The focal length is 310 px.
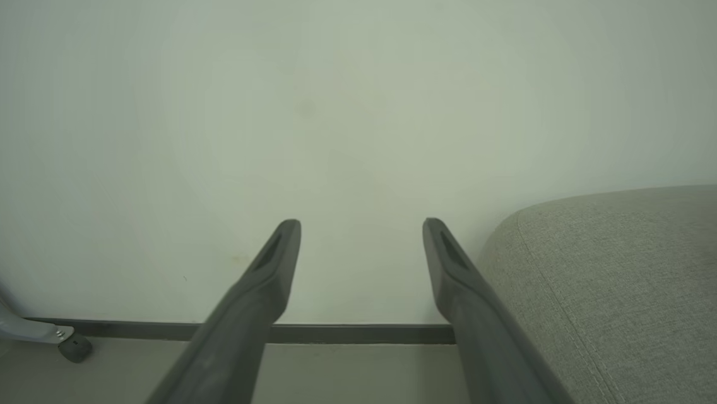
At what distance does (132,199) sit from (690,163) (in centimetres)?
80.7

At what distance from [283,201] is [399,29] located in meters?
0.278

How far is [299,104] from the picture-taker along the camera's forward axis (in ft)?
1.324

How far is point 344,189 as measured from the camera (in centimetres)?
44.9

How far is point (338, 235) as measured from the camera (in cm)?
48.8

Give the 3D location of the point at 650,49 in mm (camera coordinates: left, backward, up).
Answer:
(-317, -313, 167)

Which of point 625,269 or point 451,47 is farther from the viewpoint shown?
point 451,47

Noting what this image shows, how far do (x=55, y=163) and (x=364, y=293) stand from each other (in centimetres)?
54.5

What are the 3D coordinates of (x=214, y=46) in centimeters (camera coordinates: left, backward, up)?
(17.4, -38.7, 18.8)

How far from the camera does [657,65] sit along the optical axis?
0.318 metres

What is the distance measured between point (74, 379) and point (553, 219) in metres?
0.899

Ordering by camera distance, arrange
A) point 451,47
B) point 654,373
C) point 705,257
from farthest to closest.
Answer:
point 451,47 → point 705,257 → point 654,373

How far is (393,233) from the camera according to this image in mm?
473

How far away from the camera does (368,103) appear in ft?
1.278

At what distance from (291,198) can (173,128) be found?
18.7cm

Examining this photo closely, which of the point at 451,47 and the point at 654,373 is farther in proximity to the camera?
the point at 451,47

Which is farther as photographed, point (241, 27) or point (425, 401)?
point (425, 401)

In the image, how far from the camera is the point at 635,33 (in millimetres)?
310

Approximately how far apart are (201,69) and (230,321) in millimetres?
418

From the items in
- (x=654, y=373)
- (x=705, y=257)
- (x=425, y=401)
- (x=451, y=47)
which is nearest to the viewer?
(x=654, y=373)

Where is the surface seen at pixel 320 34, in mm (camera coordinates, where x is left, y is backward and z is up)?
(43, -363, 191)

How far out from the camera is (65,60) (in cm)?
42.1

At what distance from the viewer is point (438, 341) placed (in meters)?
0.561
